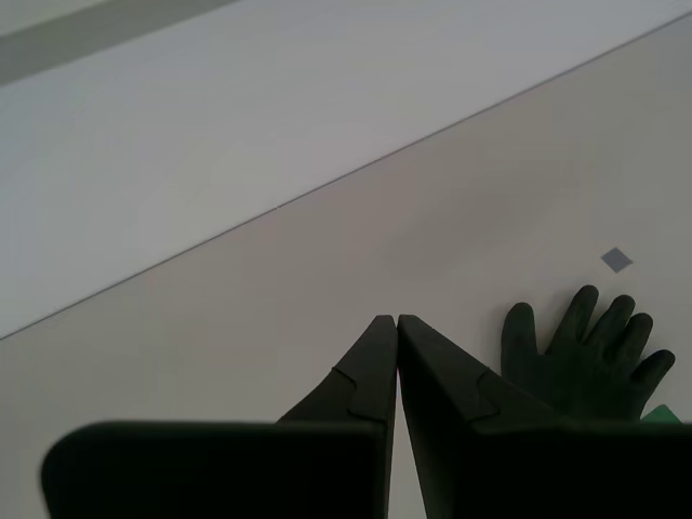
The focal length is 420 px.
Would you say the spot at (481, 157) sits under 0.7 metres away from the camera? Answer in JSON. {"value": true}
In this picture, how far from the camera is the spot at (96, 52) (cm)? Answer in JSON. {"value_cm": 31.0}
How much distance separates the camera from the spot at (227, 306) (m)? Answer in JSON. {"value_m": 0.473}
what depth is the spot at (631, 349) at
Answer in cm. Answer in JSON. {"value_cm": 38.6}
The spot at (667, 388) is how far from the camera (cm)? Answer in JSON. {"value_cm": 38.7}
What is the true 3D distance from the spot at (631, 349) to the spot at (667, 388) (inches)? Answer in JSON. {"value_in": 1.9}
